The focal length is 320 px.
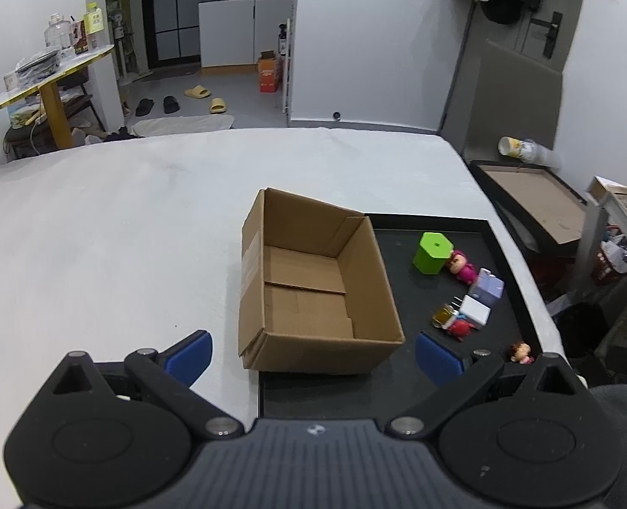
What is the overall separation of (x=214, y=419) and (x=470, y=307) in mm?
414

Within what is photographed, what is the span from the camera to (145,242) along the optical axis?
46.4 cm

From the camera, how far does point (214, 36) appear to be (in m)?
1.991

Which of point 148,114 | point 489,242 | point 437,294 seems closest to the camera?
point 437,294

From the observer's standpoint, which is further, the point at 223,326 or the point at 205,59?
the point at 205,59

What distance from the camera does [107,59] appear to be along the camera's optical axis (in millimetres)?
1213

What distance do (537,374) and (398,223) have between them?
0.442 metres

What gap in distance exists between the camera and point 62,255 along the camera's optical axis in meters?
0.433

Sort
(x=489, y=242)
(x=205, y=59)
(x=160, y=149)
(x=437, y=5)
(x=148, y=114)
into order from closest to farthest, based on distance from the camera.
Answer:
1. (x=489, y=242)
2. (x=160, y=149)
3. (x=437, y=5)
4. (x=148, y=114)
5. (x=205, y=59)

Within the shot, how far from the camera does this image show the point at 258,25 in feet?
6.471

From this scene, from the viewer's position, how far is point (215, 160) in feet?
2.059

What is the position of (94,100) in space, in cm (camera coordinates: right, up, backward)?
(-115.4, 82.0, -123.3)

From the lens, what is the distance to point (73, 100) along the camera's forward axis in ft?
3.466

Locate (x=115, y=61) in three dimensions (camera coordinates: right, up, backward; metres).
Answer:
(-1.771, 1.736, -2.034)

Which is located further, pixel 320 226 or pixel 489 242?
pixel 489 242

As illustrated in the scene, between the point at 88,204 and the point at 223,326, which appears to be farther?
the point at 88,204

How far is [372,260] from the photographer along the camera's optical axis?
364mm

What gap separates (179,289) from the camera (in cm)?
41.0

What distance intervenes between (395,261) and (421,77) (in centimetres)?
138.8

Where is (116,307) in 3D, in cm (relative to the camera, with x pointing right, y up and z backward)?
(-27.7, -7.3, -38.0)

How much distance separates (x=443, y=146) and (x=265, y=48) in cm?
208.1

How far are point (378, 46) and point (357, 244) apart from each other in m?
1.352

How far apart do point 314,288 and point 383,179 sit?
1.068 ft
